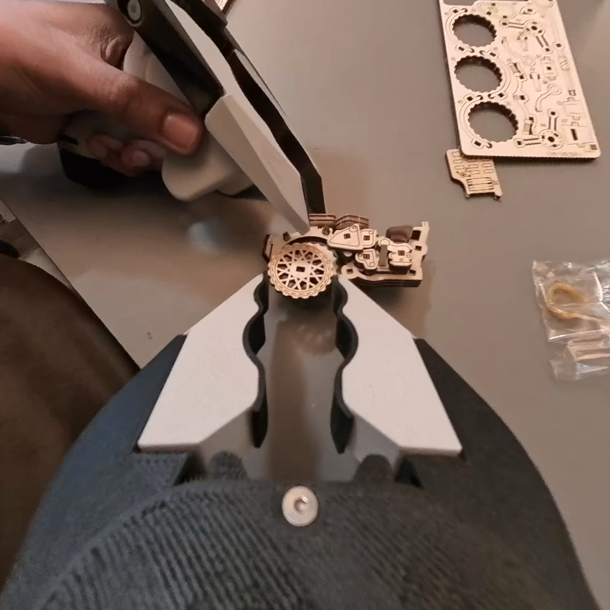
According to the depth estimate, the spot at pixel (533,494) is 6 cm from the camera.
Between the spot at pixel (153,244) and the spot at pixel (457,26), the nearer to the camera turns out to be the spot at pixel (153,244).
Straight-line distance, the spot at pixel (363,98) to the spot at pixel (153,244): 18 cm.
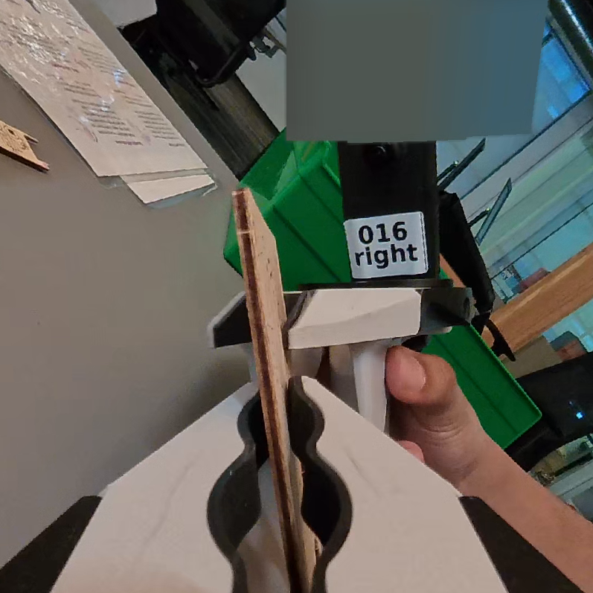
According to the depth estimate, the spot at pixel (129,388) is 23 cm from the camera.
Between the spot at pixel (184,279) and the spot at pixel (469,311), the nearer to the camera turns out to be the spot at pixel (469,311).
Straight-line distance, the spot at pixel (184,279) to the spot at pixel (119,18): 298 cm.
